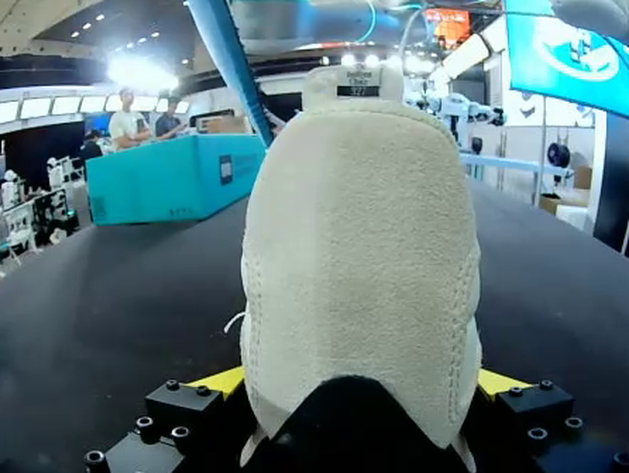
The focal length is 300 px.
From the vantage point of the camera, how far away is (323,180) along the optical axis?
63 mm

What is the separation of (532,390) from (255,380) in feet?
0.257

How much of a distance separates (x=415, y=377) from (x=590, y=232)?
6.903ft

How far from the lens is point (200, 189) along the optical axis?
18.26 inches

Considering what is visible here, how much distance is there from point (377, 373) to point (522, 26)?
5.484 ft

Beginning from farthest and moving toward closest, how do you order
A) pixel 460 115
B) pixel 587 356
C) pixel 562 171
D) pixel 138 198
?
pixel 460 115, pixel 562 171, pixel 138 198, pixel 587 356

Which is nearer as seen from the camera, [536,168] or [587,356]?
[587,356]

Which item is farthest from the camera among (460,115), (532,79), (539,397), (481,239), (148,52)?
(148,52)

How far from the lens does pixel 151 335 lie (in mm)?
182

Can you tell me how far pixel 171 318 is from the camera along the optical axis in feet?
0.667

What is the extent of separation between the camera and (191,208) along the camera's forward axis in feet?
1.538

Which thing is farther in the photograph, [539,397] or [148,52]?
[148,52]

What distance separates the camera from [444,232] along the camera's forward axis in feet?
0.199

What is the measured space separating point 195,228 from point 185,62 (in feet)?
22.549

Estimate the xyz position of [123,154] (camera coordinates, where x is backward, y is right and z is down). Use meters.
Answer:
(-0.454, -0.357, -0.152)

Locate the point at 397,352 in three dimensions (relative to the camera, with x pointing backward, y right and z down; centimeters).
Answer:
(-6.0, 1.8, 2.5)

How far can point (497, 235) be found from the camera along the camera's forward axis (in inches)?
13.61

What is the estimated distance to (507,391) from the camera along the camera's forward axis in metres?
0.064

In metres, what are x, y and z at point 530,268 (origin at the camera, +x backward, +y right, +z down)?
(-0.244, 0.218, 0.031)

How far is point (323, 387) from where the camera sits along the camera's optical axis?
60mm

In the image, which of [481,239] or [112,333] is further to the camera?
[481,239]

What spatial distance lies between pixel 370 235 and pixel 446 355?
33mm
